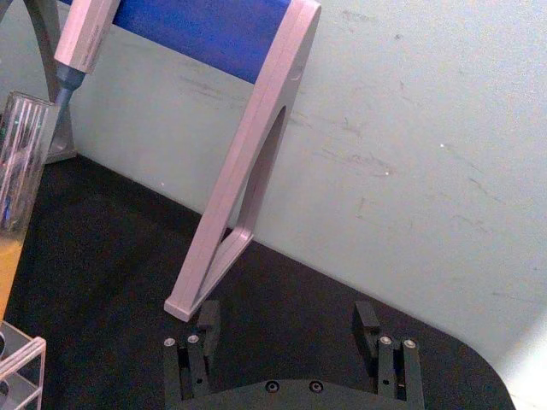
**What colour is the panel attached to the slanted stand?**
The panel is blue.

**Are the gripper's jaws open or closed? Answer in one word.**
Open

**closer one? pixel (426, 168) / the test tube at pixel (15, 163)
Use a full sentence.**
Checking pixel (426, 168) against the test tube at pixel (15, 163), the one with less depth is the test tube at pixel (15, 163).

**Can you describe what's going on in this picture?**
A robot's gripper points over a dark table towards a slanted stand, with a scuffed wall behind it. At the left edge there is a clear tube holding some liquid, and part of a rack with round holes is below it.

